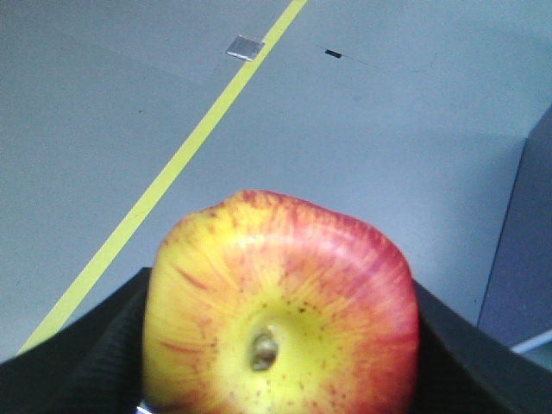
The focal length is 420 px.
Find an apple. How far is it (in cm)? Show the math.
Pixel: (282, 305)
Endpoints: (147, 302), (416, 302)
Size in the image = 416 − 147 = 269 px
True size ≈ 5.9 cm
Depth = focal length × true size / size in the image = 420 × 5.9 / 269 = 9.2 cm
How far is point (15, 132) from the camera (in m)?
1.47
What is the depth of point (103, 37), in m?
1.72
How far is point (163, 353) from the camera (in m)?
0.09
